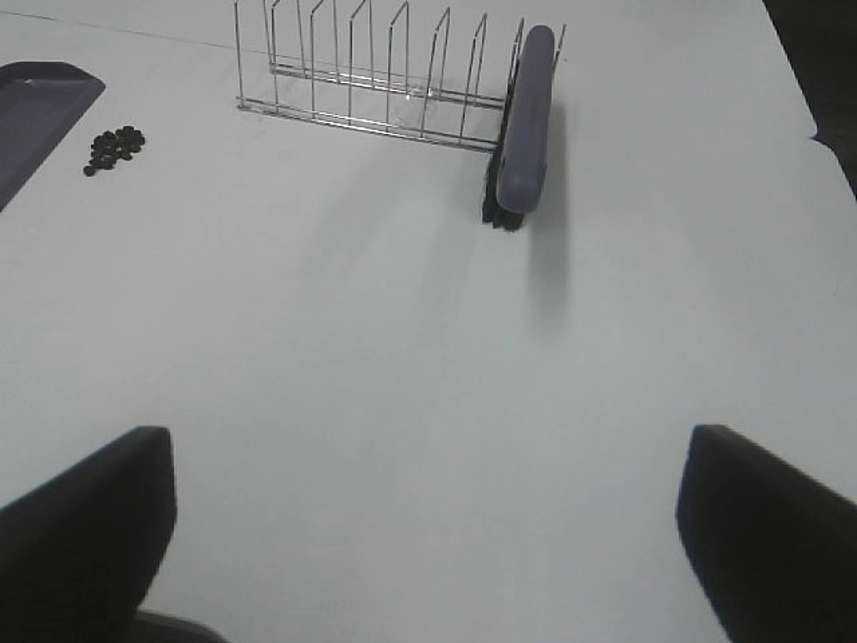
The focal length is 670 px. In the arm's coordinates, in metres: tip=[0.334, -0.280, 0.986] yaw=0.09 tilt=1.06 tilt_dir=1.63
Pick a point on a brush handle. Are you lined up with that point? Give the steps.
Brush handle: pixel (525, 144)
Spot straight below the gripper: below the picture
Offset right in the picture ≈ 0.072 m
Offset up in the picture ≈ 0.280 m
Picture right, in the arm's axes = (cos(yaw), sin(yaw)) = (cos(0.09), sin(0.09)) = (0.996, 0.090)
Picture up, in the arm's axes = (-sin(yaw), cos(yaw)) = (-0.090, 0.996)
Move = offset right × picture right + offset up × picture up = 0.072 × (0.996, 0.090) + 0.280 × (-0.090, 0.996) = (0.047, 0.285) m
Goal = tip + move = (0.334, -0.280) + (0.047, 0.285) = (0.381, 0.005) m
Length of the move = √(0.047² + 0.285²) = 0.289 m
Lined up (within 0.02 m)? 0.289 ≥ 0.02, so no
